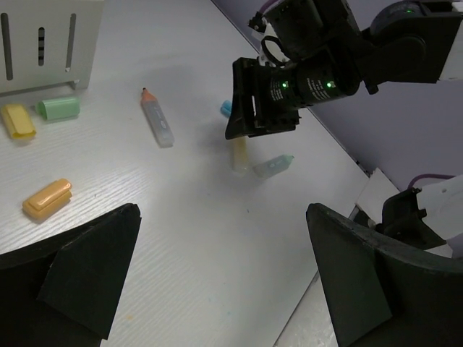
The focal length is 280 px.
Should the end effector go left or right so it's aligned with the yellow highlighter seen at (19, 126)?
left
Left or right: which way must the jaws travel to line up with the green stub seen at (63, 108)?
left
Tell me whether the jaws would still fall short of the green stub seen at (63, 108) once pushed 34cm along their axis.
no
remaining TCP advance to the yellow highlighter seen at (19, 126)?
6.0in
